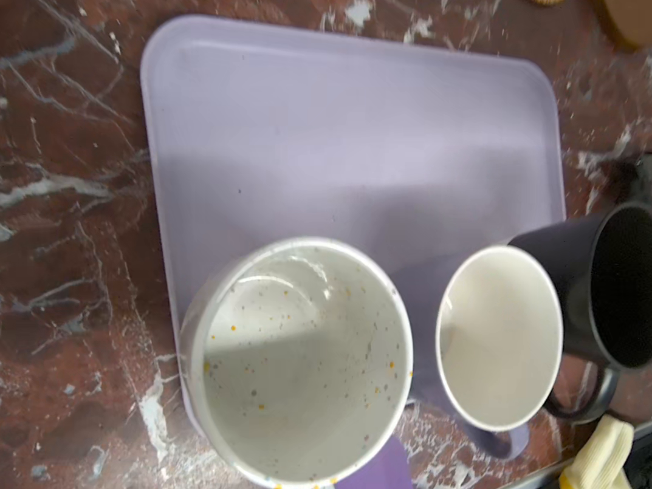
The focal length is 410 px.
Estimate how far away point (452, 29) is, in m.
0.308
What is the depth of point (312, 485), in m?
0.154
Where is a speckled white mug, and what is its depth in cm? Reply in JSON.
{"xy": [295, 330], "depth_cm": 24.6}
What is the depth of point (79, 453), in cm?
20.6
